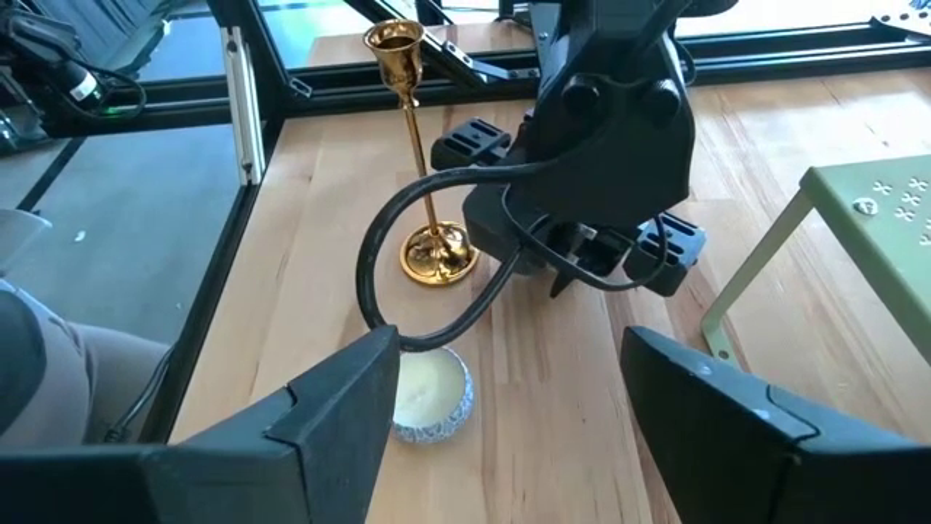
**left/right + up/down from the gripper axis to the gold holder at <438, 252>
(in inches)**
You'd move 1.6 inches left and 2.8 inches down.

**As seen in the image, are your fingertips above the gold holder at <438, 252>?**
No.

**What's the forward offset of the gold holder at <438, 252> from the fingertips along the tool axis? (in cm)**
About 27.0 centimetres along the axis.

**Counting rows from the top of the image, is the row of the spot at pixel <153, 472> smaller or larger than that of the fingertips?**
The row number is larger for the spot at pixel <153, 472>.

